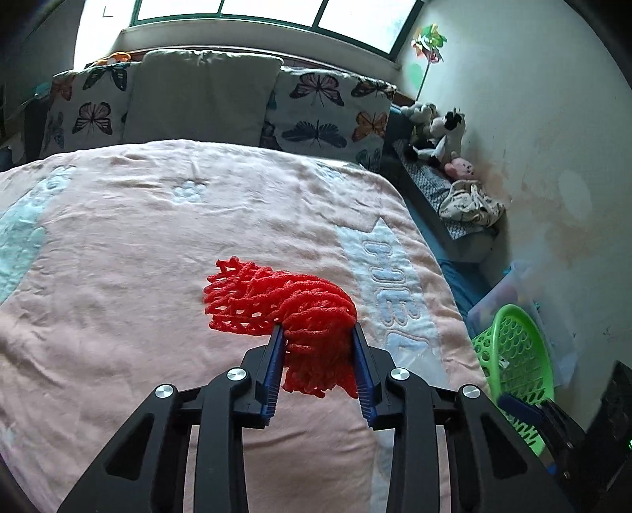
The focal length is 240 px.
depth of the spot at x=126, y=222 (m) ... 0.197
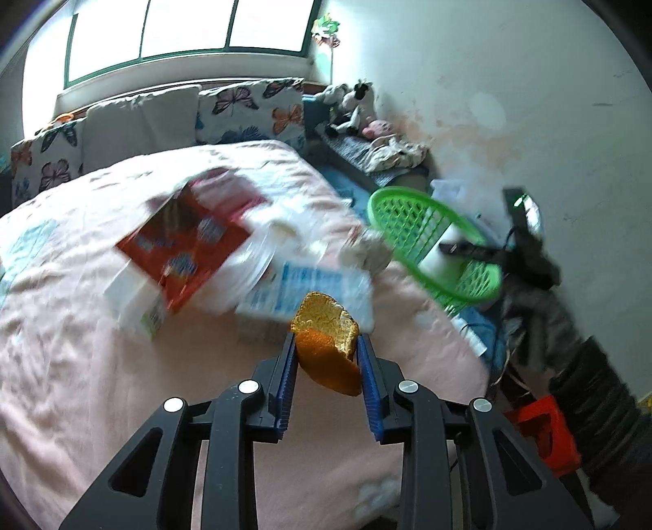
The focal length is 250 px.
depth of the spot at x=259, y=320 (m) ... 0.181
